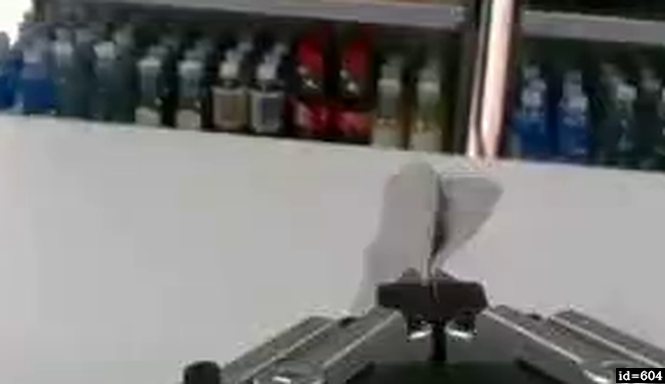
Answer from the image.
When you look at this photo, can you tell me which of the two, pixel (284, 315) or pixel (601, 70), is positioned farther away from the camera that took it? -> Pixel (601, 70).
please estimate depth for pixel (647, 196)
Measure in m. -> 0.54 m.
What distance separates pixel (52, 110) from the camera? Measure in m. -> 1.45 m.
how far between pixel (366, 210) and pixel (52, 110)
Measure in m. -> 1.09 m.
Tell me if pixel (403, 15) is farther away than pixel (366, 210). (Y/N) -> Y.
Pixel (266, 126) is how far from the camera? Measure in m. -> 1.40 m.
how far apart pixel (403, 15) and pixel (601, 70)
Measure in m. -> 0.42 m.
